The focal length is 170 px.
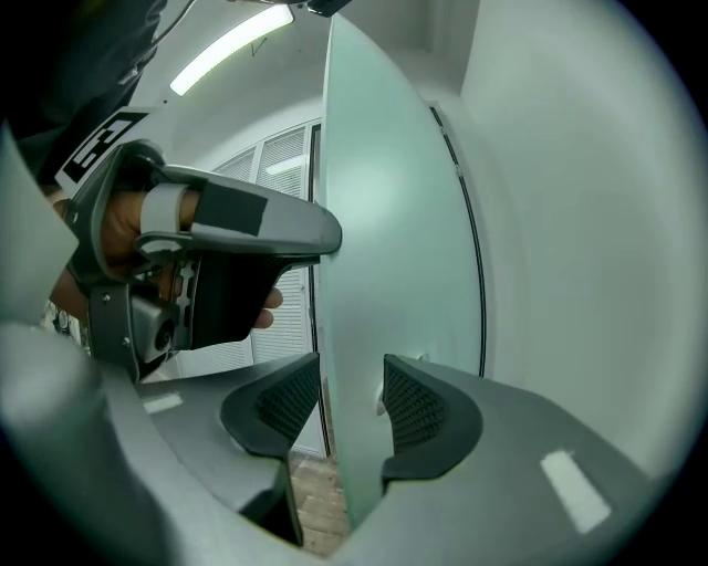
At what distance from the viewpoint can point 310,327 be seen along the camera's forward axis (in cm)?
80.2

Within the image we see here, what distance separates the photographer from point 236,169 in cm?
107.3

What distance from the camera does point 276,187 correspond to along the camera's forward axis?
94.4cm

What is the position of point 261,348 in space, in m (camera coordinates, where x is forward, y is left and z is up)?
(0.846, 0.540, -0.430)

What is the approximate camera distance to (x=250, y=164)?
1040 mm

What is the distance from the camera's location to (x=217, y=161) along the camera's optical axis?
112.9 cm

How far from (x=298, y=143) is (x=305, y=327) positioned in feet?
3.988

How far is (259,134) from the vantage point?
105.2cm

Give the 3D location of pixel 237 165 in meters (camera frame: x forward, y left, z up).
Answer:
(1.077, 0.987, 0.921)

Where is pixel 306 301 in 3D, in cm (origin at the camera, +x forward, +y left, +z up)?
(82.6, 24.5, -13.5)

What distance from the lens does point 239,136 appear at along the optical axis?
1.113 meters

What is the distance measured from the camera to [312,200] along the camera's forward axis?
87.3 cm

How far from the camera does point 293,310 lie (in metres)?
0.838

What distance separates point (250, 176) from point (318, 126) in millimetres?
605
